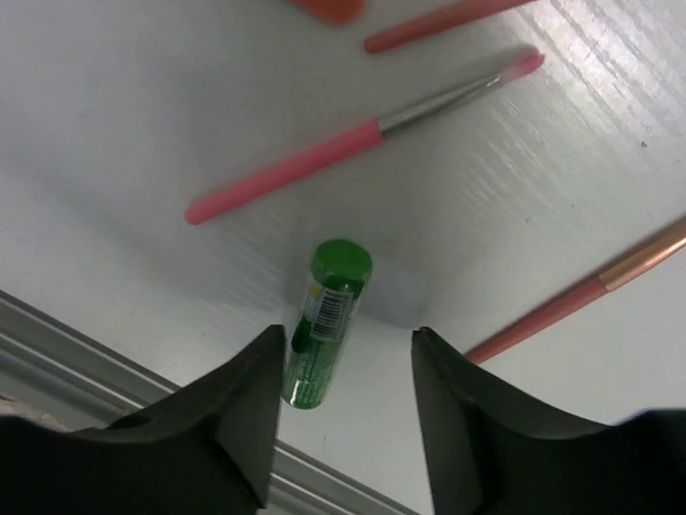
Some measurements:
- Tell me how far into the scene the point at (325, 86) sits, measured from the camera. I need it in inches.
- Roughly 4.3 in
- For this image, determine the depth of the green bottle near (325, 324). I need it in inches.
- Roughly 5.5 in
- Is the point at (377, 481) or the point at (545, 103) the nearer one?
- The point at (545, 103)
- Camera distance of the table near (120, 102)? I need it in inches.
- Roughly 4.8 in
- Range to the point at (381, 315)? I need it in inches.
- Roughly 6.0 in
- distance from camera to the point at (547, 165)? I need it in inches.
- Roughly 4.4 in
- Would you say the point at (174, 226) lies more than 4.3 in from where the camera is?
- Yes
- Where along the depth axis is the point at (521, 77), counting from the camera? I need it in inches.
- Roughly 4.0 in
